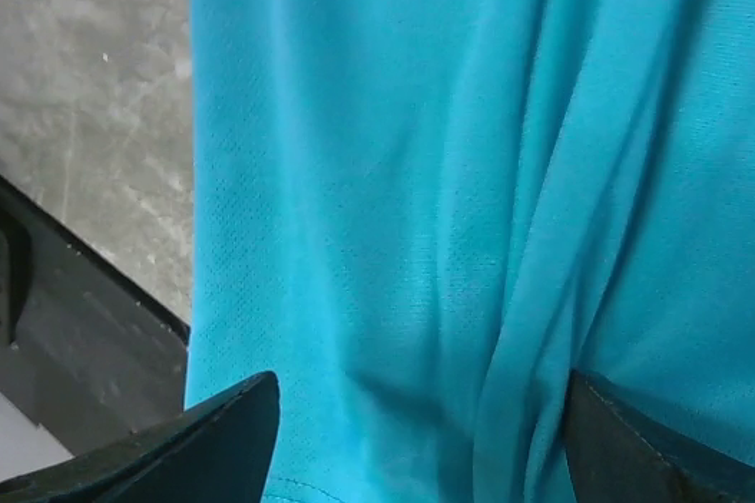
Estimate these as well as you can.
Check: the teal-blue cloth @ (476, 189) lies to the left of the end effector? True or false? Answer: false
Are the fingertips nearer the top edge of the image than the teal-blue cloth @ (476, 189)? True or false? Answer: false
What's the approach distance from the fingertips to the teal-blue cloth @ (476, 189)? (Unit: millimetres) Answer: 28 mm
